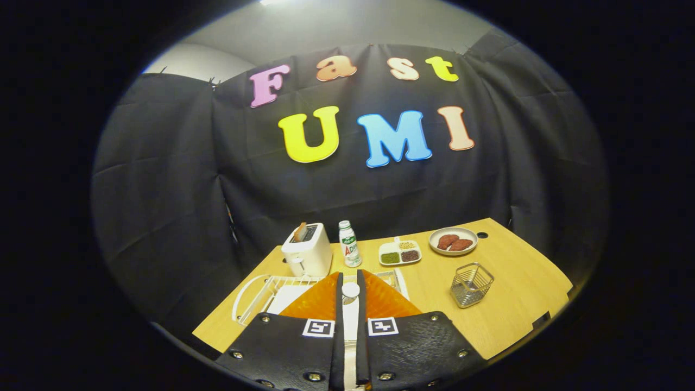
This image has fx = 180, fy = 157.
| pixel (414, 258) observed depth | 55.5 cm |
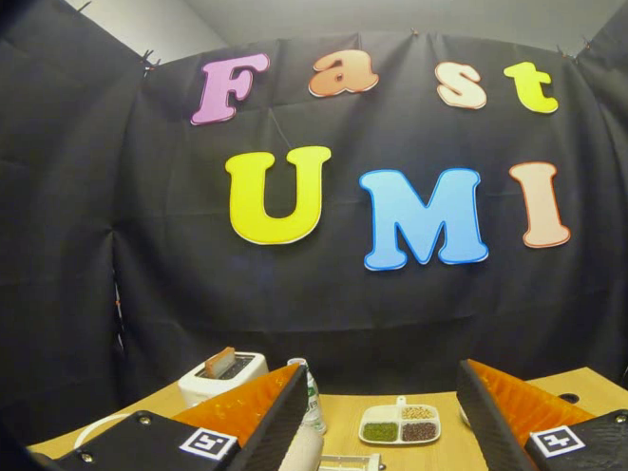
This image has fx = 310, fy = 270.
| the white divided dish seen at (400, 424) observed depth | 45.9 cm |
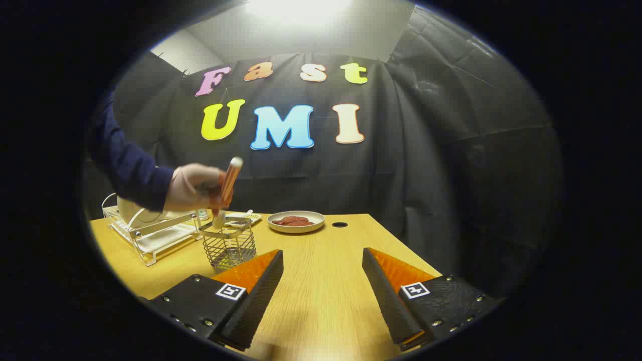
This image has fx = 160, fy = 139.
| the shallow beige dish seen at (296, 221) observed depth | 53.2 cm |
